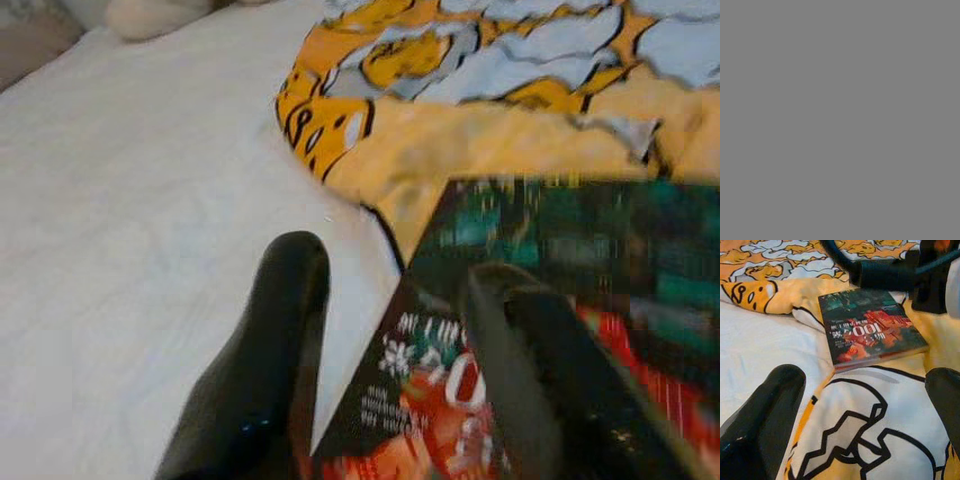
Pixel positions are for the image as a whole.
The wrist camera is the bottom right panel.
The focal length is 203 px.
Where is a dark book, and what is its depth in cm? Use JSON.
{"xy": [872, 327], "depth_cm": 33.0}
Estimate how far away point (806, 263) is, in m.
0.623
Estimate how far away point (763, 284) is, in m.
0.438
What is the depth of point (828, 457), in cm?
20.6
